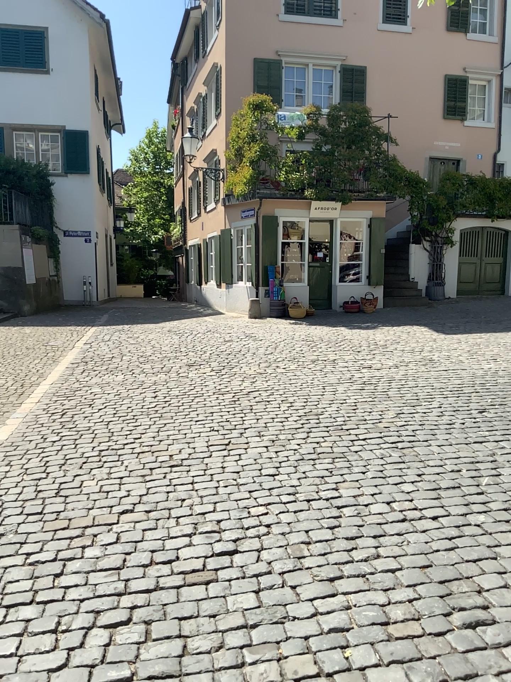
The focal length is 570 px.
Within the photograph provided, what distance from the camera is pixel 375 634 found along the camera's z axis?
2.35 meters

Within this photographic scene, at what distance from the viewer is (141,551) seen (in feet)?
10.1

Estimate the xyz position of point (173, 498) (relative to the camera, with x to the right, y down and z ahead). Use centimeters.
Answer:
(-56, 106, 380)

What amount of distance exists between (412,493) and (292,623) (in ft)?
4.95

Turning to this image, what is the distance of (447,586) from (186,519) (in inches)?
60.9

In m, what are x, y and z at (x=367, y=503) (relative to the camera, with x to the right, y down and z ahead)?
(0.69, 1.03, 3.56)

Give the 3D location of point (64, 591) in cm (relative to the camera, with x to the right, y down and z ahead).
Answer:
(-92, 121, 272)

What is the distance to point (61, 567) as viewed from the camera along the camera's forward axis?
116 inches

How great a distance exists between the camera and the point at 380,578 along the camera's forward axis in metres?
2.75

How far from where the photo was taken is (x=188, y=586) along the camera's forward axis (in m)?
2.74

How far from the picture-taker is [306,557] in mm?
2961

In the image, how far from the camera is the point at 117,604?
2.62 metres

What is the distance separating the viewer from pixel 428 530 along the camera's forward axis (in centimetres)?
320

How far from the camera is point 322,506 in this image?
11.6ft
